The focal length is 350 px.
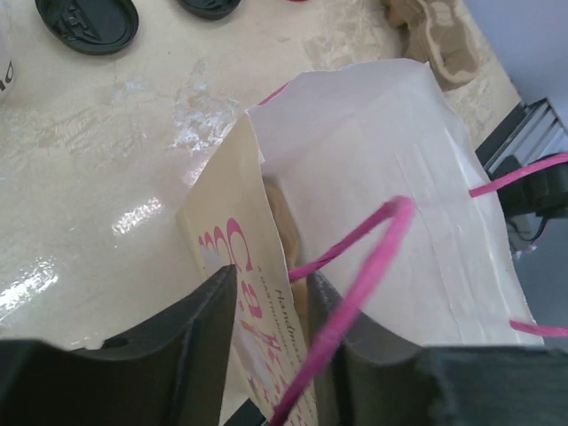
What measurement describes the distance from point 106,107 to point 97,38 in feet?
0.243

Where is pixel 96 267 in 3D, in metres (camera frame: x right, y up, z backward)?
(-0.188, -0.050, -0.334)

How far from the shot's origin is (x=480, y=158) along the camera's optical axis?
23.76 inches

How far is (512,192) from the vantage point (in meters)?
0.535

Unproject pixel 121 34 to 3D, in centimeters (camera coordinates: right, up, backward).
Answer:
(-18.4, 19.8, -37.3)

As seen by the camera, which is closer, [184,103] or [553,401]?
[553,401]

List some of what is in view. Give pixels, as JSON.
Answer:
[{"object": "pink handle", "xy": [371, 273]}, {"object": "pink-and-white paper bag", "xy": [382, 177]}]

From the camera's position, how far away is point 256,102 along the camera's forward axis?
1.427ft

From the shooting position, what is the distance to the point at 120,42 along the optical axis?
369 mm

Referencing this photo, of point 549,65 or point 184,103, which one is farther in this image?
point 549,65

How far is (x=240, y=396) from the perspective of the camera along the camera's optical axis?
36.6cm

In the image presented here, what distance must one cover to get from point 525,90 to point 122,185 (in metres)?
0.790

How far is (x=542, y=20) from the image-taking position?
626 mm

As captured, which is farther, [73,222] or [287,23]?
[287,23]

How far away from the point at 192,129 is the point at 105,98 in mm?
93

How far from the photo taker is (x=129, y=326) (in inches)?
13.30

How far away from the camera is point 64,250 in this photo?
32.6 centimetres

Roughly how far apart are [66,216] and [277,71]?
11.94 inches
